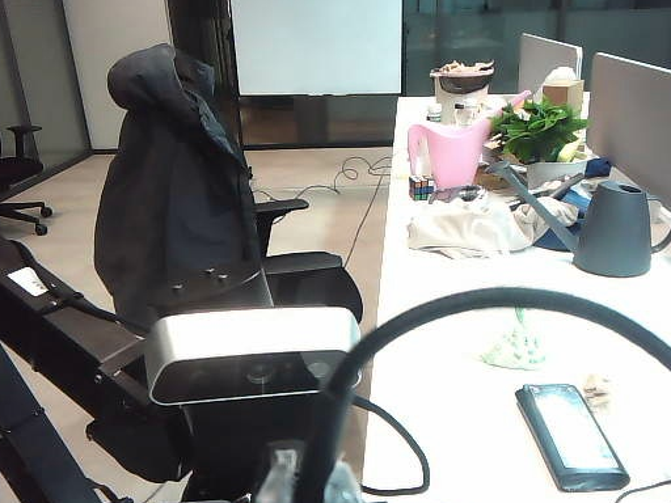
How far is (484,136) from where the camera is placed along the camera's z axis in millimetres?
1581

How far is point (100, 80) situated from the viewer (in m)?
5.133

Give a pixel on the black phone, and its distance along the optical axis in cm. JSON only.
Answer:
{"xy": [573, 434], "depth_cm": 72.3}

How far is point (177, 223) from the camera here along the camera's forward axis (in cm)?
156.4

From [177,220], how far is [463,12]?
10.222 feet

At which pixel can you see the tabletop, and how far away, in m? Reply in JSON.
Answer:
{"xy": [461, 406], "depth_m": 0.814}

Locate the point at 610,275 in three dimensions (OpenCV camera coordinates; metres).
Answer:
(0.548, 0.048, 1.170)

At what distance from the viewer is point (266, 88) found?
12.730ft

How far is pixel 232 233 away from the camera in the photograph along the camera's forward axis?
160.6cm

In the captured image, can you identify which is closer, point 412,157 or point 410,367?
point 410,367

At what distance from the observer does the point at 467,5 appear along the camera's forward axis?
155.43 inches

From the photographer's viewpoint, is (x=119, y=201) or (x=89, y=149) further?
(x=89, y=149)

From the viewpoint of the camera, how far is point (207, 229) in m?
1.585

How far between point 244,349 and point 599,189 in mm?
1146

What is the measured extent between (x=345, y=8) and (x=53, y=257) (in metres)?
2.226

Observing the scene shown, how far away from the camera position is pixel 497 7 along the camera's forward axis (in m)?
3.916

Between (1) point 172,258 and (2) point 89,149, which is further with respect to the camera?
(2) point 89,149

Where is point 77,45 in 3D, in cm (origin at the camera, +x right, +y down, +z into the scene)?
(-213.3, -171.5, 506.5)

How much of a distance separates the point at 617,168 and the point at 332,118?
10.757 feet
